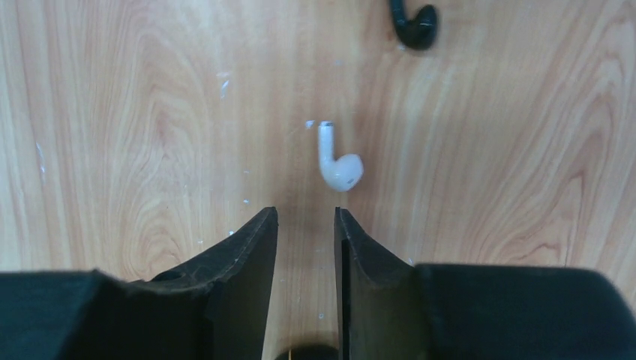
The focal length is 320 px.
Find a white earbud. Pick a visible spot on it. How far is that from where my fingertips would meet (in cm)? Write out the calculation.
Where the fingertips would meet: pixel (301, 217), depth ≈ 14.9 cm
White earbud: pixel (340, 170), depth ≈ 14.5 cm
Forward = object depth − fingertip depth = 14.5 − 14.9 = -0.4 cm
Right of the fingertips ≈ 1.8 cm
Down from the fingertips ≈ -2.1 cm
Total distance = √(forward² + right² + down²) = √((-0.4)² + 1.8² + (-2.1)²) = 2.8 cm
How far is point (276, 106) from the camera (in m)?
0.142
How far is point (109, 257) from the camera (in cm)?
15.8
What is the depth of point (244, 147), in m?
0.146
